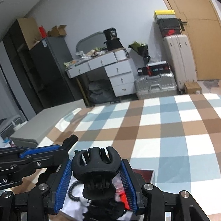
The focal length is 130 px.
Q: What's the depth of the point at (158, 178) in this frame?
(1) 0.11 m
(2) 0.06 m
(3) 0.19 m
(4) 0.03 m
A: 3
Q: How far apart are the point at (192, 154) and the round hair clip at (96, 167) in real space, point to point?
(1) 0.21 m
(2) 0.42 m
A: 1
Q: quick q: the round hair clip at (96, 167) under 0.22 m from the cam?
(1) No
(2) Yes
A: 2
Q: Find the real distance, not the image one, between the point at (59, 24) and the point at (158, 178).
(1) 1.34 m
(2) 0.68 m
(3) 2.66 m
(4) 0.34 m
A: 3
Q: How far apart, point to point, are the point at (148, 58) and the point at (6, 84)?
(1) 5.69 m
(2) 10.23 m
(3) 3.17 m
A: 3
Q: Work out how much farther the point at (6, 84) lies from the camera than the point at (192, 154) does.
(1) 4.22 m
(2) 2.14 m
A: 2
